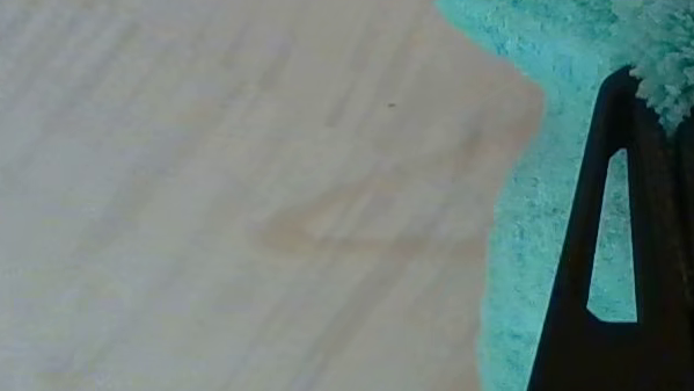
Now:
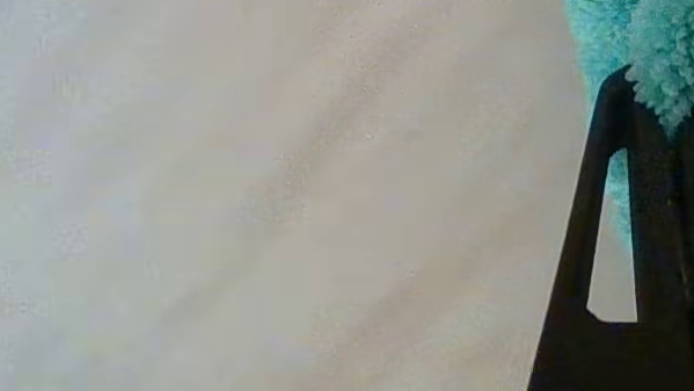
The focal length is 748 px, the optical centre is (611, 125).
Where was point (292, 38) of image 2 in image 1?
[350, 229]
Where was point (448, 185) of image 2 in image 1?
[454, 331]
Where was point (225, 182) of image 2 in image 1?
[298, 331]
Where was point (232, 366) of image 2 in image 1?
out of view
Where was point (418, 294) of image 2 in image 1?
out of view
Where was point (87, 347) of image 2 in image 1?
out of view
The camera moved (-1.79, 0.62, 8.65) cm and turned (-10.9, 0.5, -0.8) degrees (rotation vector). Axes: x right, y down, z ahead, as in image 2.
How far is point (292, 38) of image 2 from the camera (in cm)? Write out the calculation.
Same point in image 1: (350, 229)
Lens distortion: small
Without the rotation = (350, 229) rotated by (10.9, -0.5, 0.8) degrees = (344, 82)
Shift in x = 344 - 292 = 52 px
Pixels from centre = 344 - 611 = -267 px
Depth = (focal length * move right - pixels from centre * move ahead) / shift = (748 * (-1.79) - (-267) * 8.65) / 52 = (-1338.92 - (-2309.55)) / 52 = 970.63 / 52 = 18.7 cm
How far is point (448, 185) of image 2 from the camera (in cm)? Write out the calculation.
Same point in image 1: (454, 331)
Lens distortion: small
Without the rotation = (454, 331) rotated by (10.9, -0.5, 0.8) degrees = (451, 182)
Shift in x = 451 - 448 = 3 px, too small to triangulate
Depth ≈ 17.9 cm
